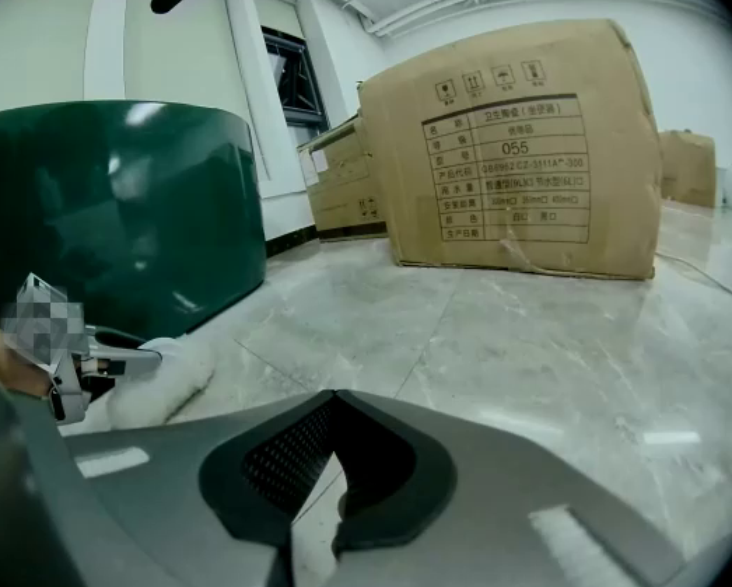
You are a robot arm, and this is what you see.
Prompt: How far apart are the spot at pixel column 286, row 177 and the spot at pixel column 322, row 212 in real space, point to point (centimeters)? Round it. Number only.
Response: 39

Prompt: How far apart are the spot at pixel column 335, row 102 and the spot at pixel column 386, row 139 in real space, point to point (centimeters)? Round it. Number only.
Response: 177

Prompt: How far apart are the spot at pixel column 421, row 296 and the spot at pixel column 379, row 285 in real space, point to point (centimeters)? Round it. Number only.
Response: 11

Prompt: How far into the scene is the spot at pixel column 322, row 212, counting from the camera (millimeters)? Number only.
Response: 1035

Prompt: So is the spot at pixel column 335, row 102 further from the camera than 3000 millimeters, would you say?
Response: no

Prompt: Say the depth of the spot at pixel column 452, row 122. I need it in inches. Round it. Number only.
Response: 12

